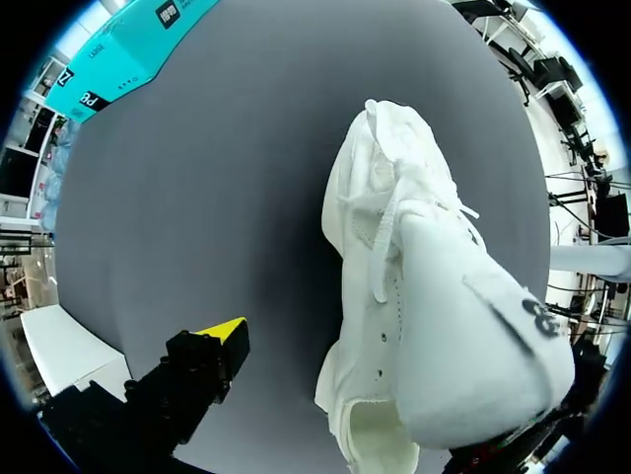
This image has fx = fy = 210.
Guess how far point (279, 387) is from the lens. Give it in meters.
0.170 m
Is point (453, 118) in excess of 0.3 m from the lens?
no
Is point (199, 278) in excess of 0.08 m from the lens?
yes
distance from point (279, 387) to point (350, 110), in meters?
0.287 m
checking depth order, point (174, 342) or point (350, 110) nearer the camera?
point (174, 342)
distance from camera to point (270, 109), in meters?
0.175 m
